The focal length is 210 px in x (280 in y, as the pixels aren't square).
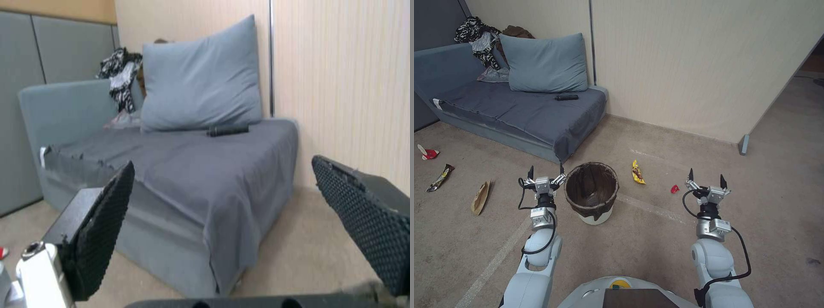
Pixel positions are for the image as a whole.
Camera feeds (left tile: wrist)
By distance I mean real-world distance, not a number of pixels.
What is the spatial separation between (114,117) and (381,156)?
1.568 m

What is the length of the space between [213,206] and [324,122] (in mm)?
825

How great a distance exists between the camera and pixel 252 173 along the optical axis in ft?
1.920

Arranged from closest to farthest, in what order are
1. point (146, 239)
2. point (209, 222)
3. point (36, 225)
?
point (209, 222) → point (146, 239) → point (36, 225)

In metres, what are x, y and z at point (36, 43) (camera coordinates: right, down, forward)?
(-1.056, -0.528, 1.299)

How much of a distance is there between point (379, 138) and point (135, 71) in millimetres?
1432

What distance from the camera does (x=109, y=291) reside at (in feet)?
2.229

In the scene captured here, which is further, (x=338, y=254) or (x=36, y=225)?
(x=36, y=225)

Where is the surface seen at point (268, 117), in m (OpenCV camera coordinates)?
(0.355, -0.161, 1.162)

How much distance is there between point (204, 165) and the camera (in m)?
0.597

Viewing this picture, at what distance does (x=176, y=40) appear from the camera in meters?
1.370

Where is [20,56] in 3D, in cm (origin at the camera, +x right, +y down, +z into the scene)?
(-110.7, -45.1, 124.3)

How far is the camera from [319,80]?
0.986 m

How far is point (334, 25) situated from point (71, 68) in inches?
62.89

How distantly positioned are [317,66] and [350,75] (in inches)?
5.35

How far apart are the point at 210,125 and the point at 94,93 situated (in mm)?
902

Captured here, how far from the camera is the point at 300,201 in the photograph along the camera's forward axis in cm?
103.2

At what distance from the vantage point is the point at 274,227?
87.8cm

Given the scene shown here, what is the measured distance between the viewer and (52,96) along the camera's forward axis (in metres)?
1.255

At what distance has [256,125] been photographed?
40.22 inches

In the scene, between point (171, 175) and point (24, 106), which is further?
point (24, 106)

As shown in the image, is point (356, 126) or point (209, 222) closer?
point (209, 222)

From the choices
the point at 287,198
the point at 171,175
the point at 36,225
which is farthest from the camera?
the point at 36,225
